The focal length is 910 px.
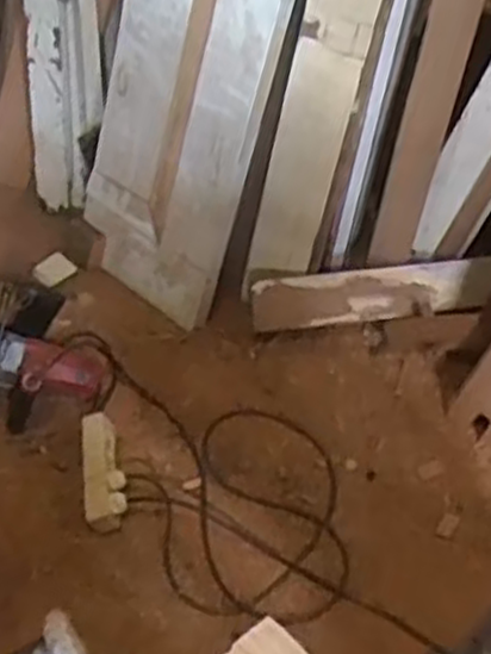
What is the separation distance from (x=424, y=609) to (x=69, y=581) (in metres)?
0.539

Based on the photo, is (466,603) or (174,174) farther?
(174,174)

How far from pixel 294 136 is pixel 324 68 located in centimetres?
12.9

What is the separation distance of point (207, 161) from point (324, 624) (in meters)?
0.759

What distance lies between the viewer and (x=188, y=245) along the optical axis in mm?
1618

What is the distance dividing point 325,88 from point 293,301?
401 mm

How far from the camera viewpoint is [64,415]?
1.539 metres

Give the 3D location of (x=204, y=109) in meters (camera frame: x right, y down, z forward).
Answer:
(-0.068, -0.359, 1.498)

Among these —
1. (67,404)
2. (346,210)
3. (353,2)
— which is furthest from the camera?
(346,210)

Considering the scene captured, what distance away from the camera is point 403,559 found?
142.9 centimetres

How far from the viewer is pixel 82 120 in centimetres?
177.7

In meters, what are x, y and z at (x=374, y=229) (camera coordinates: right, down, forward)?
(0.249, -0.189, 1.776)

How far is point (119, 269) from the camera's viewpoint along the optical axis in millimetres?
1748

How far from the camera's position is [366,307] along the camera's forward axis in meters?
1.682

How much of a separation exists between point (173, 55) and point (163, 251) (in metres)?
0.343

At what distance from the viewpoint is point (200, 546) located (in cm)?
143.8

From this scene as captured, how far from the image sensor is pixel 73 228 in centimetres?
180.7

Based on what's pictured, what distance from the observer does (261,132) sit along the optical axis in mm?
1476

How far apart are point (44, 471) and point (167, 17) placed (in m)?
0.767

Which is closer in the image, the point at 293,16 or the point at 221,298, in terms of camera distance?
the point at 293,16

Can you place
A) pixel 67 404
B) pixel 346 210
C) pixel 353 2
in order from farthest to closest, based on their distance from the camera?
1. pixel 346 210
2. pixel 67 404
3. pixel 353 2

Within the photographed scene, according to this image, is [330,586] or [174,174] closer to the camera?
[330,586]

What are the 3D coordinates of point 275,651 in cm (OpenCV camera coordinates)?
(1.8, 20.0, 56.3)
